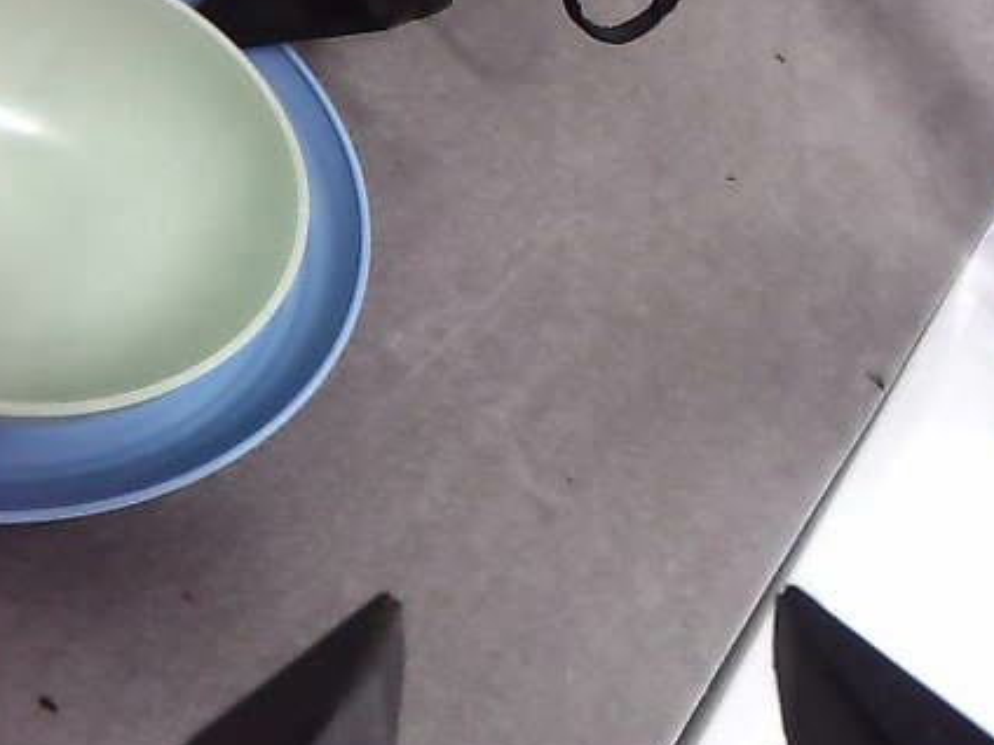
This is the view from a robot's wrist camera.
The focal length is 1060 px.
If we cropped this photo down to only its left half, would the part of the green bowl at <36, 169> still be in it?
yes
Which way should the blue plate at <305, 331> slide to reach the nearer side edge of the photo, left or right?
left
